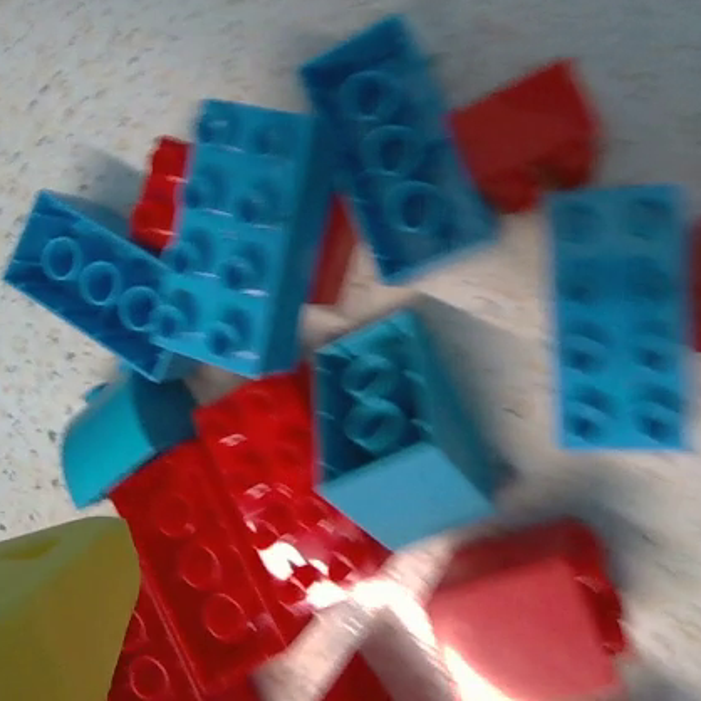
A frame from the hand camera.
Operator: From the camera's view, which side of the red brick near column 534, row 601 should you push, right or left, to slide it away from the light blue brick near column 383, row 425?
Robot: left
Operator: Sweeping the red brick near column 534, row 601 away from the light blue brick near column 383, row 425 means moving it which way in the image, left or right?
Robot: right
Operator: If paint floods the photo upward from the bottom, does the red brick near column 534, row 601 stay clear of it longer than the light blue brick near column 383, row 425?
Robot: no
